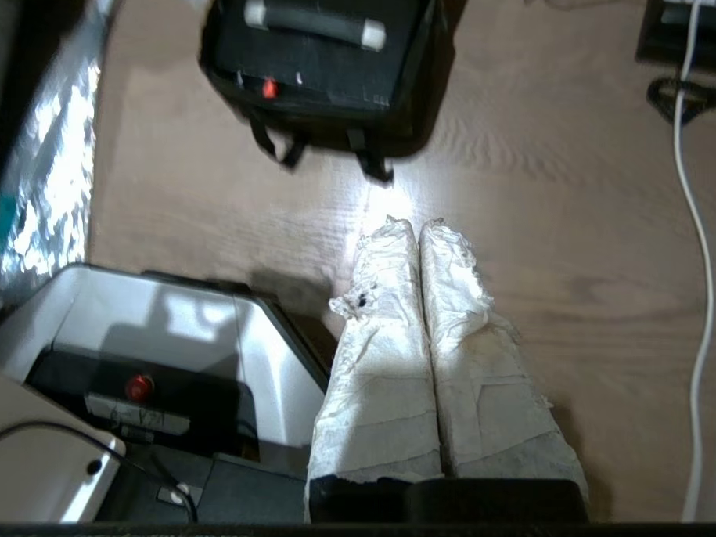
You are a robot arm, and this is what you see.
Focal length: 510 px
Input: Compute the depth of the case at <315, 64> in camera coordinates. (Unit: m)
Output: 0.686 m
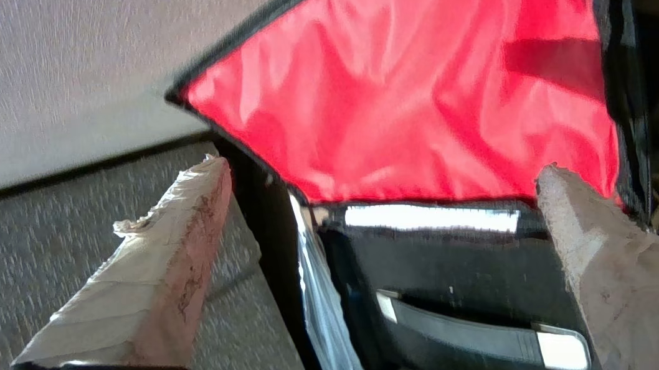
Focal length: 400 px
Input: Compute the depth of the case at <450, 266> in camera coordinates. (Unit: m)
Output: 0.319 m
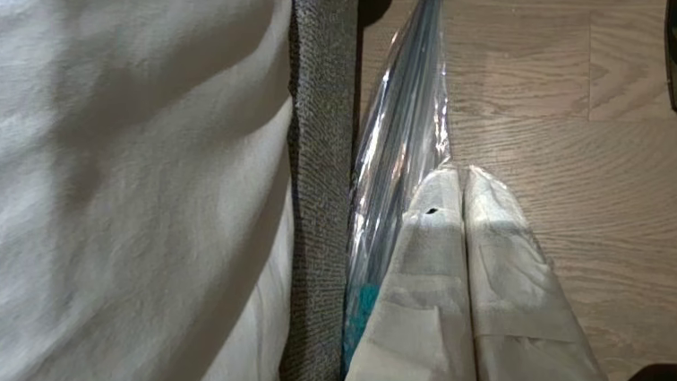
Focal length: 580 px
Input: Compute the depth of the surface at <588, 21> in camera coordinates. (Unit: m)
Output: 0.645 m
